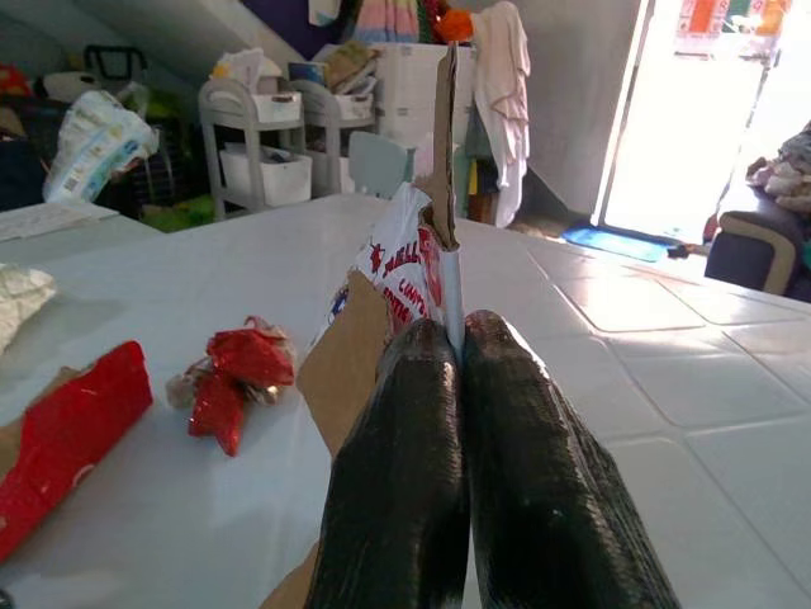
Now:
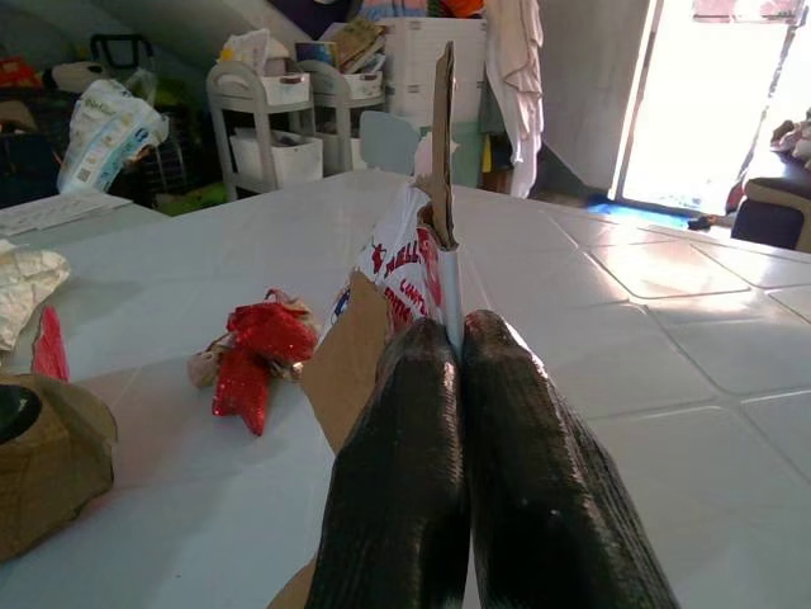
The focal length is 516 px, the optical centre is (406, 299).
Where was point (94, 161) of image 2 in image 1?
[82, 171]
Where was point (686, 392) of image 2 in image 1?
[636, 424]
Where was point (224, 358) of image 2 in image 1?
[202, 381]
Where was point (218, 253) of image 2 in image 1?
[202, 274]
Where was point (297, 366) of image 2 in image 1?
[271, 390]
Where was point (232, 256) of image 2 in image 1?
[215, 278]
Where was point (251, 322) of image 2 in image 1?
[229, 348]
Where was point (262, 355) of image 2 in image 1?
[239, 380]
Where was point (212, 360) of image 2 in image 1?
[190, 383]
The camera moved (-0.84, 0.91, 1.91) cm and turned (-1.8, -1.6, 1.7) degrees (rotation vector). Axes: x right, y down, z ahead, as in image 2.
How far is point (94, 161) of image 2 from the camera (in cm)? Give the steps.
In image 1: (82, 171)
Lens distortion: small
Corrected for the turn = (82, 171) rotated by (1.8, 1.6, -1.7) degrees = (95, 165)
Parallax in y = 165 - 161 = 4 px, too small to triangulate
Depth ≈ 152.4 cm
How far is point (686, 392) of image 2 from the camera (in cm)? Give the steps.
In image 1: (636, 424)
Lens distortion: small
Corrected for the turn = (636, 424) rotated by (1.8, 1.6, -1.7) degrees = (655, 401)
Parallax in x = 655 - 686 = -31 px
Pixels from centre = 655 - 406 = 249 px
Depth = (focal length * move right - pixels from centre * move ahead) / parallax = (516 * (-0.84) - 249 * 1.91) / (-31) = (-433.44 - 475.59) / (-31) = -909.03 / (-31) = 29.3 cm
